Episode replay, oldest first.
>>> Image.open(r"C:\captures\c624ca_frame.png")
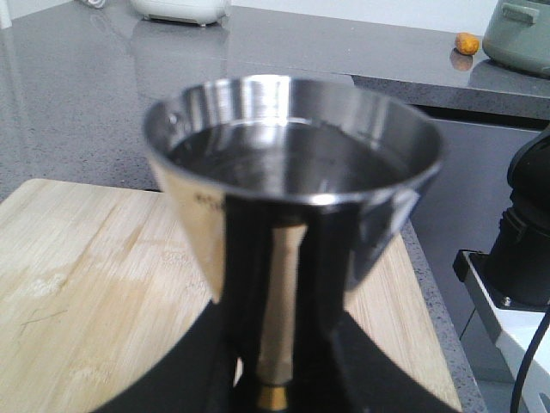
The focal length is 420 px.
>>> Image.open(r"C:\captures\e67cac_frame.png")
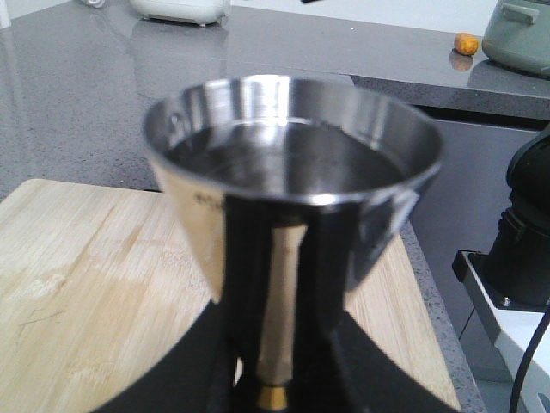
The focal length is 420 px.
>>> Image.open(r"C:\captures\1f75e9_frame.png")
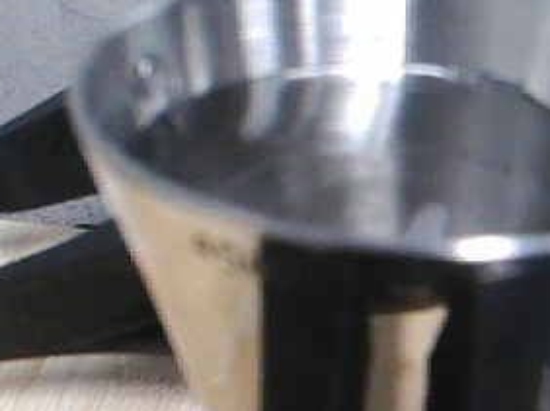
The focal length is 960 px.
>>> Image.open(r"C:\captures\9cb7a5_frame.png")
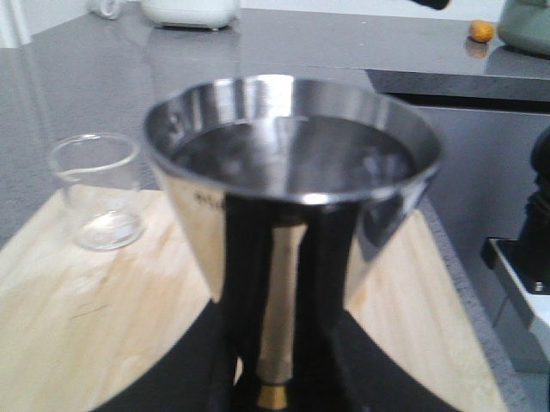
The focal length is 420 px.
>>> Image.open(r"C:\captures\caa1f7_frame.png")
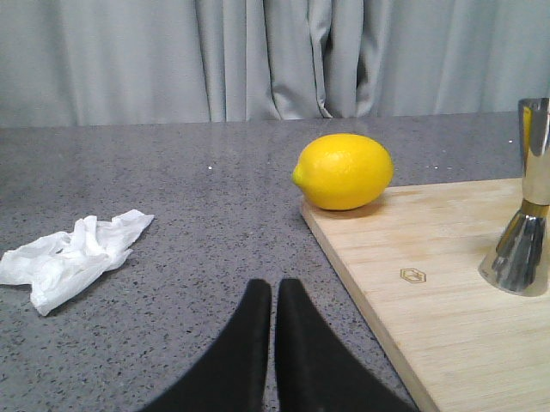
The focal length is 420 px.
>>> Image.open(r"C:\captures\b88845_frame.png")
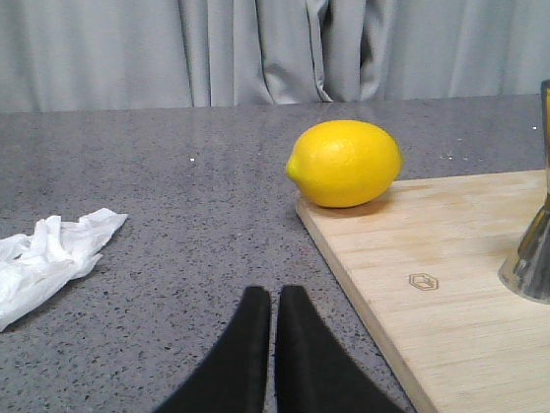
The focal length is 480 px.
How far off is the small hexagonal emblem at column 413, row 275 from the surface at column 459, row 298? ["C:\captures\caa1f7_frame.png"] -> 1.3 inches
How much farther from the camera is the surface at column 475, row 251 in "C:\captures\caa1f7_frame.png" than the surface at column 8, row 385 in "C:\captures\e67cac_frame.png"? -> 5.2 inches
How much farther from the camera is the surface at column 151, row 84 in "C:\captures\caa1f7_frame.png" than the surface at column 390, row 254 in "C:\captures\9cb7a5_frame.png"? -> 14.4 inches
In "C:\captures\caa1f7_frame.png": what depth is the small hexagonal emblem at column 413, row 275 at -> 11.2 inches
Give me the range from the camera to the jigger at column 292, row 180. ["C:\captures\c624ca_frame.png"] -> 3.6 inches
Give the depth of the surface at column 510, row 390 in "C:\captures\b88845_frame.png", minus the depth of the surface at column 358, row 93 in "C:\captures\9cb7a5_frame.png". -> 4.7 inches
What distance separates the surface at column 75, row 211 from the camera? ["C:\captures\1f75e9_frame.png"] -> 14.6 inches
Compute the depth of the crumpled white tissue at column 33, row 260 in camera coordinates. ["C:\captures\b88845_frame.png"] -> 11.6 inches
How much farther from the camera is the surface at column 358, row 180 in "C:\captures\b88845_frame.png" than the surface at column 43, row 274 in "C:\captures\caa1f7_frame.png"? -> 2.4 inches
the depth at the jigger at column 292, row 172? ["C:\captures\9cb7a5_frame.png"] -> 4.0 inches
